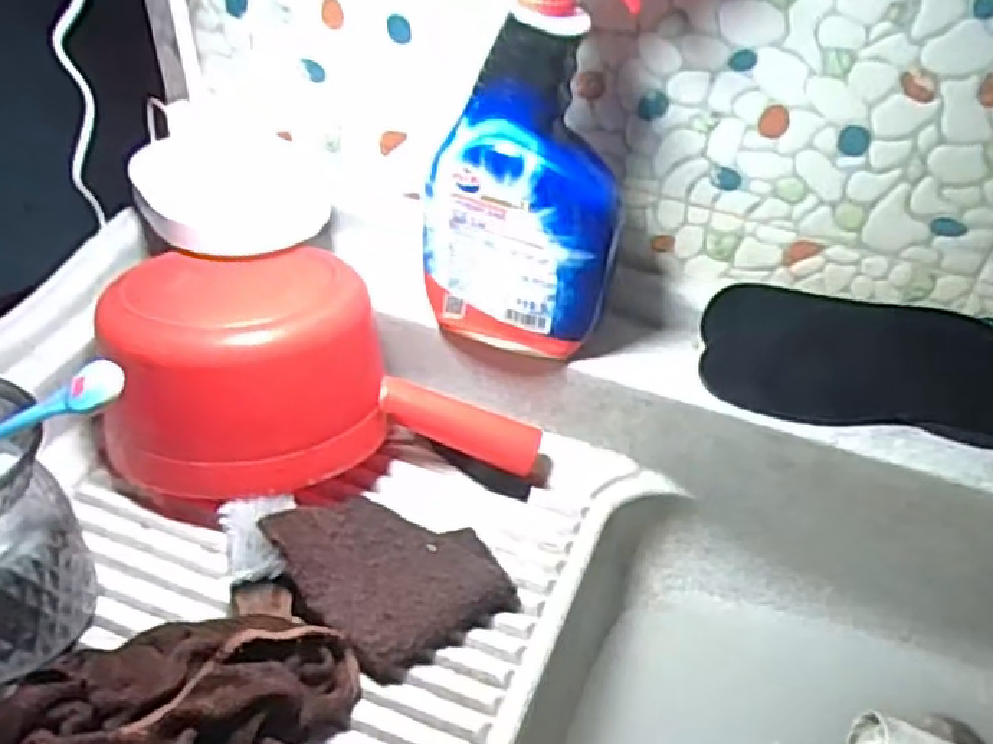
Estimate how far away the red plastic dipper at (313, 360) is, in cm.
56.9
